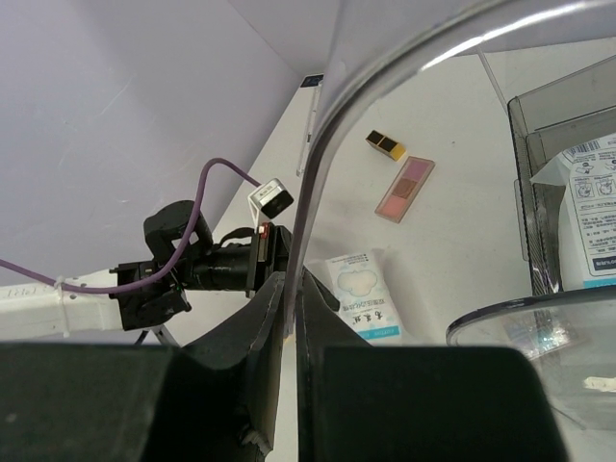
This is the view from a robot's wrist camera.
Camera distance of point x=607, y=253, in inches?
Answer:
8.7 inches
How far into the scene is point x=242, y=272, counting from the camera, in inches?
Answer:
17.9 inches
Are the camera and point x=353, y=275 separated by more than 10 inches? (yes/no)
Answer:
Yes
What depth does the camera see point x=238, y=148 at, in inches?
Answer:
36.4 inches
